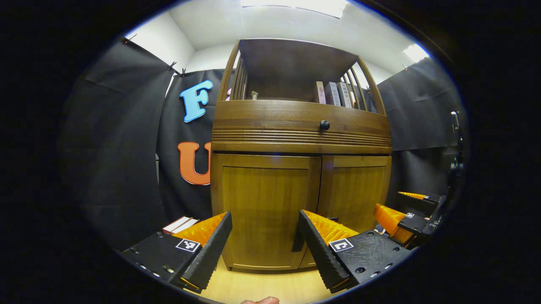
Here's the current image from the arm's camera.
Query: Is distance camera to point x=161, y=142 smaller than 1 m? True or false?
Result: true
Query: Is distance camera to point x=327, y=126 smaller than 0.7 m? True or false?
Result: true
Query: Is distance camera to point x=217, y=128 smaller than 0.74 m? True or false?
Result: true
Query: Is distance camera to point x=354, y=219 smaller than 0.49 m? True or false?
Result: true
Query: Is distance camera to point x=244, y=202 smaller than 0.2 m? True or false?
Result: false
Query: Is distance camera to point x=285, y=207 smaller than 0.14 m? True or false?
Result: false
